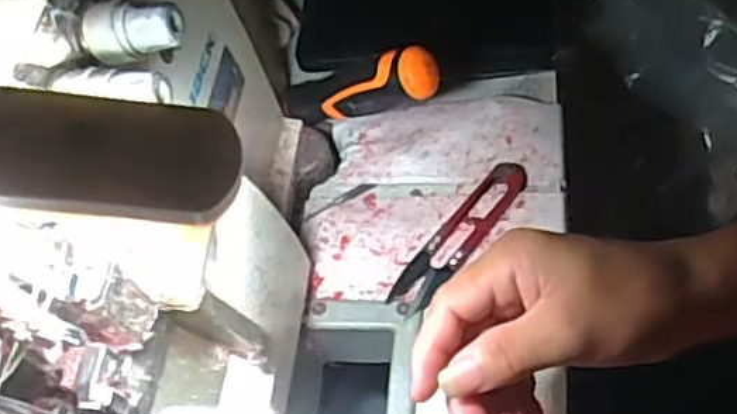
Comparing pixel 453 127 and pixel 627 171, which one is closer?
pixel 453 127

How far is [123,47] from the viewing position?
11.34 inches

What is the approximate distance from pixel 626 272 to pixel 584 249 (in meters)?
0.018

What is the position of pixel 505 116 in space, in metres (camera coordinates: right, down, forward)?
(0.080, -0.053, 0.463)

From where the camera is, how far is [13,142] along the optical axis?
8.05 inches

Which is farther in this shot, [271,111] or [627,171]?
[627,171]

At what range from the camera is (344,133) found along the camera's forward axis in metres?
0.496

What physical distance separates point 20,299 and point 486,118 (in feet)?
0.903

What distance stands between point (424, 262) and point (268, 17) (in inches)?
7.46

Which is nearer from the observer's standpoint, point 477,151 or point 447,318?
point 447,318

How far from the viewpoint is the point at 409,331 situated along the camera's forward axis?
0.412m

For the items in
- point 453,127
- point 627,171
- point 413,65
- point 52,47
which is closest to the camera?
point 52,47

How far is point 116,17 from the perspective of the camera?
0.286 metres

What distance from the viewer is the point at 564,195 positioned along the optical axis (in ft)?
1.461

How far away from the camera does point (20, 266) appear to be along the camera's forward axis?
10.19 inches

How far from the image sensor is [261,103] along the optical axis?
467 millimetres

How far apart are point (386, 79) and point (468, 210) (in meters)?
0.085

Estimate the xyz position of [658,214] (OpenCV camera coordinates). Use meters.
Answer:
(0.235, 0.007, 0.634)

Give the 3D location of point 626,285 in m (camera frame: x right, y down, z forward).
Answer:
(0.096, 0.029, 0.294)

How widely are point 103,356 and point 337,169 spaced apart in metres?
0.223

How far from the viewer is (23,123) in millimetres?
209

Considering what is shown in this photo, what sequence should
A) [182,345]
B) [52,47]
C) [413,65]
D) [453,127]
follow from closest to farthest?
[52,47] → [182,345] → [413,65] → [453,127]

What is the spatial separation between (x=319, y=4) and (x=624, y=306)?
0.371 metres
